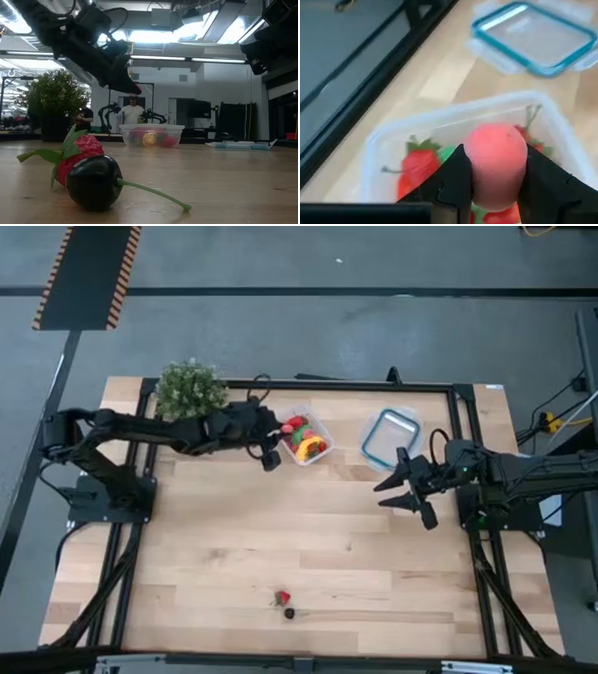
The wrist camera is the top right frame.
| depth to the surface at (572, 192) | 6 centimetres |
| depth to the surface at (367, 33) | 212 centimetres |
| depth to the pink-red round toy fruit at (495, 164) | 8 centimetres |
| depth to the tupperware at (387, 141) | 24 centimetres |
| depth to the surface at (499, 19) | 41 centimetres |
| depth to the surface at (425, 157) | 22 centimetres |
